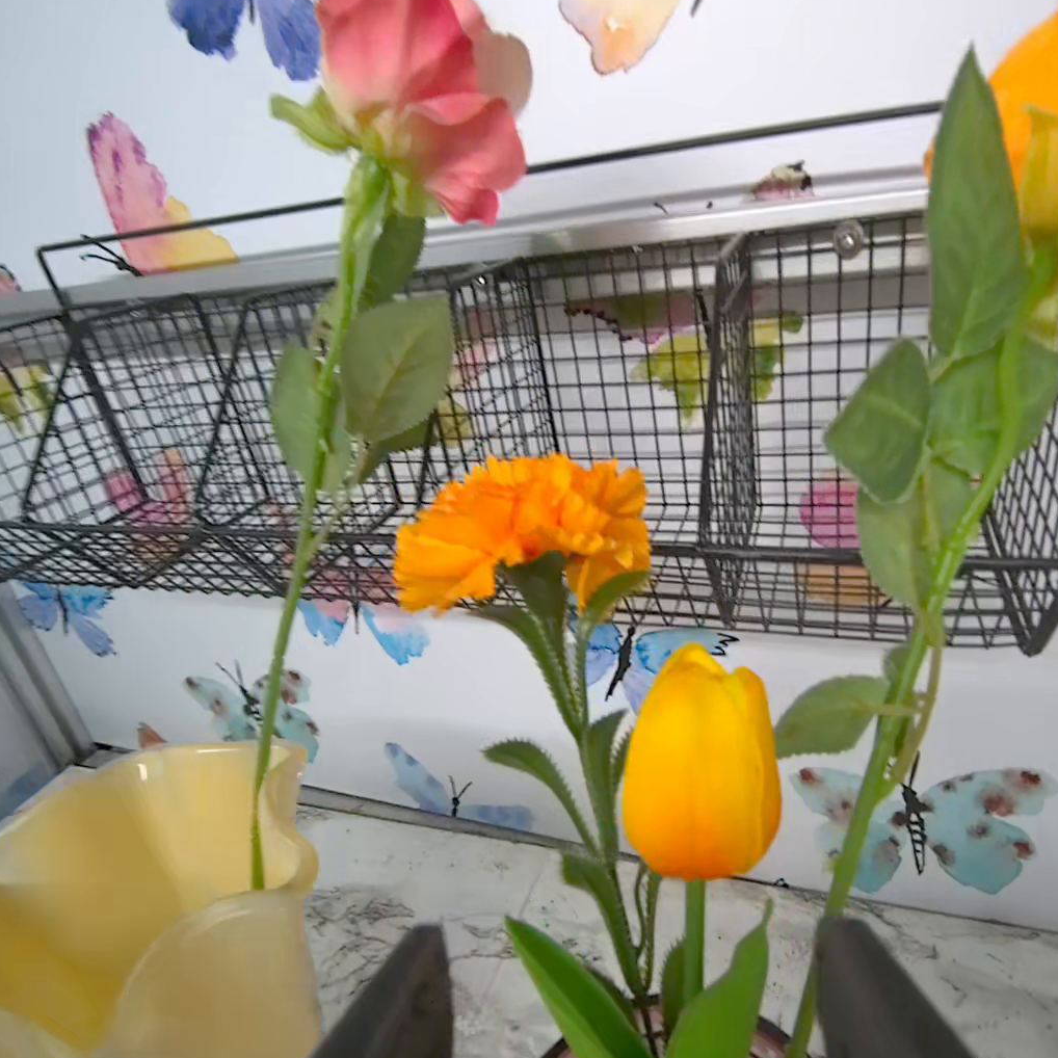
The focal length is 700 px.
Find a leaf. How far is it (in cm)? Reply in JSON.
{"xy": [969, 217], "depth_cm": 16.0}
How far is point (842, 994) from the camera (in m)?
0.090
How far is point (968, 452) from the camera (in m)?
0.177
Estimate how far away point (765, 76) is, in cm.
32.6
